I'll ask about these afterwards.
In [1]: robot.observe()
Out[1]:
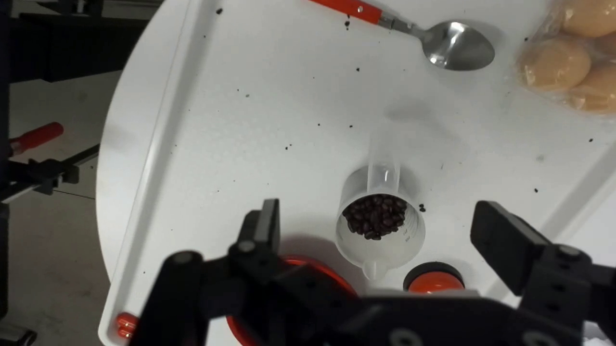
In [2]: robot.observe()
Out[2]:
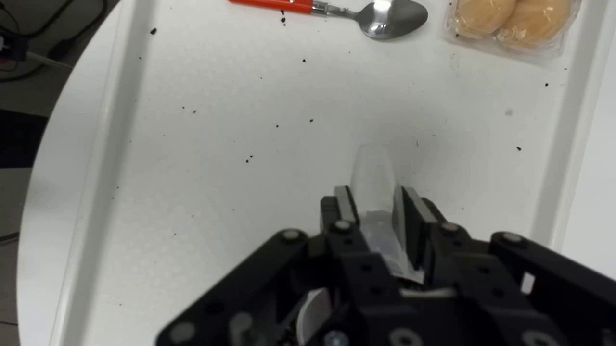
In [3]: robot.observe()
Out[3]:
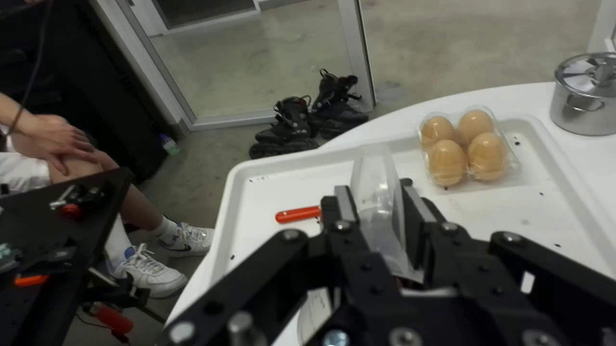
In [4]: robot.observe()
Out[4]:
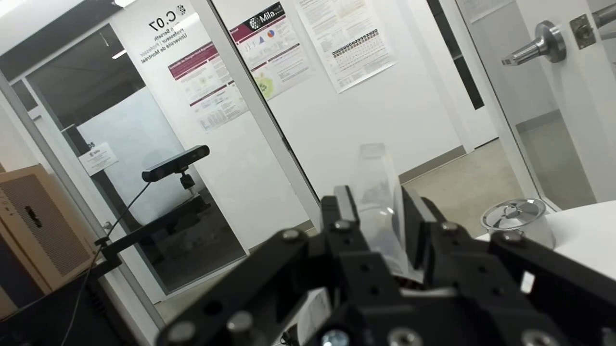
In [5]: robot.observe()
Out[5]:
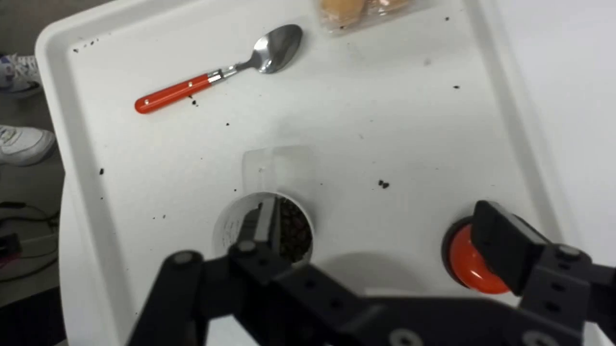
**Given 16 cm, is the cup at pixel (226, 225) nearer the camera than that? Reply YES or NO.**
NO.

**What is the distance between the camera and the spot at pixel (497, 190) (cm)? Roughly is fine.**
34

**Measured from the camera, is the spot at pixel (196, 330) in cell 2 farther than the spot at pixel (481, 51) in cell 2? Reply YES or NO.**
NO.

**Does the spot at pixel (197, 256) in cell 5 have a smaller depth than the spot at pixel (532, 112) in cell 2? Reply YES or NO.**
YES.

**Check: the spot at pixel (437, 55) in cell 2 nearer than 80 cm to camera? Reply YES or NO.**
YES.

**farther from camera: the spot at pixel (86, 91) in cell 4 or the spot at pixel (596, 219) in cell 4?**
spot at pixel (86, 91) in cell 4

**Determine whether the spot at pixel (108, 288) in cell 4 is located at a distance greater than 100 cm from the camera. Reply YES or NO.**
YES.

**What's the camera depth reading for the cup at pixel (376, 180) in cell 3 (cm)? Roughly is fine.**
17

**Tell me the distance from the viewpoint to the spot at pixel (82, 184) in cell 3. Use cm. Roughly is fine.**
53

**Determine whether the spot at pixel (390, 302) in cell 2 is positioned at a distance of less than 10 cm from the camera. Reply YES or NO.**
YES.

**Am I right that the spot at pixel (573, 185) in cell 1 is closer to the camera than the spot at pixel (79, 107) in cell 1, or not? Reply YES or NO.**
YES.

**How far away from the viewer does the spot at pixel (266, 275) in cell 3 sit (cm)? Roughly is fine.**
10

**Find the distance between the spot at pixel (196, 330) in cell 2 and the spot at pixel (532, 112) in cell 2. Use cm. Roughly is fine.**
39

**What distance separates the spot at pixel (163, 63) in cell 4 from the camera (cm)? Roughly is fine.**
347

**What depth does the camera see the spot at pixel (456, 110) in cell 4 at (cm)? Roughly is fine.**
337

